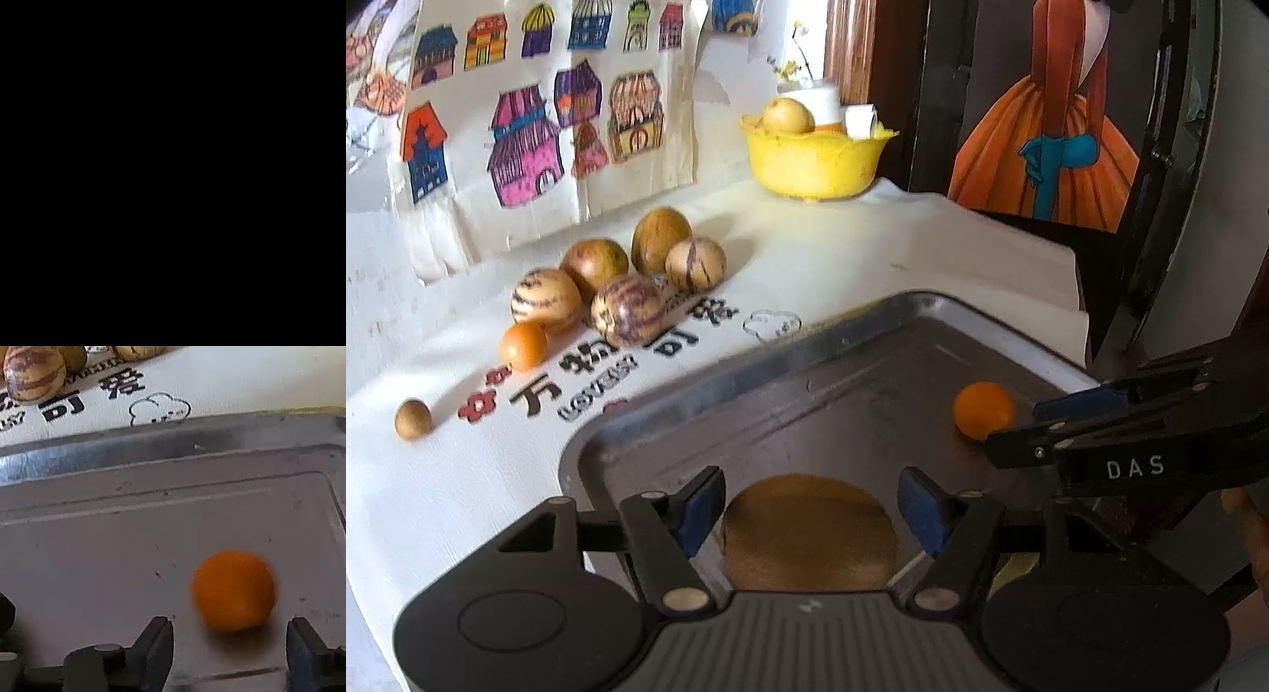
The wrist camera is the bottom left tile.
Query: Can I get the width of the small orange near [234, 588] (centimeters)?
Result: approx. 3.4 centimetres
